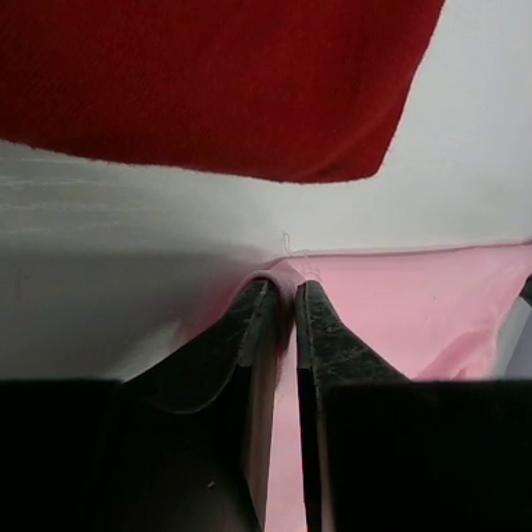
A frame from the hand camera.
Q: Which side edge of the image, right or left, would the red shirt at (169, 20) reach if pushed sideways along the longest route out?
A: right
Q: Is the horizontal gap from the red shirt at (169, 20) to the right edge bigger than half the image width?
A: yes
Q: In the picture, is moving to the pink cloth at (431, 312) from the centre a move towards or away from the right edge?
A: towards
